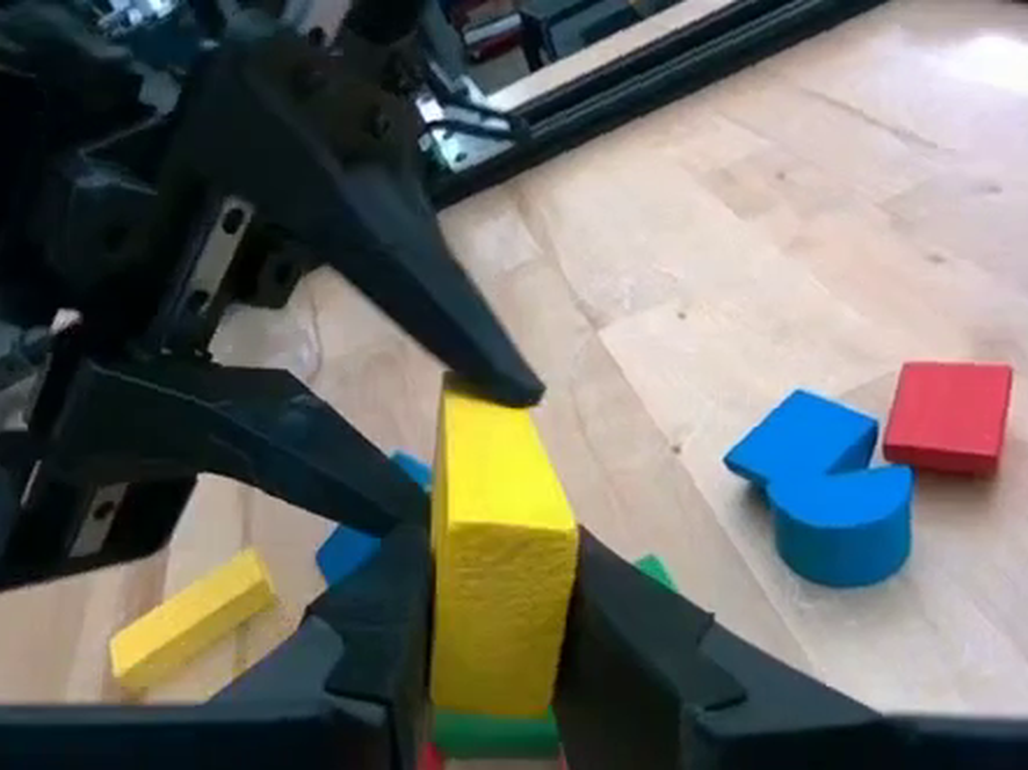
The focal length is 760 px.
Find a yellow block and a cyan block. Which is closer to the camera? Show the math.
Yellow block: pixel (228, 594), depth: about 31.3 cm
Cyan block: pixel (813, 439), depth: about 24.1 cm
Depths: 24.1 < 31.3
Answer: cyan block
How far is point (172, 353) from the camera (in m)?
0.170
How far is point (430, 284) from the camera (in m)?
0.136
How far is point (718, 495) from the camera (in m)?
0.269
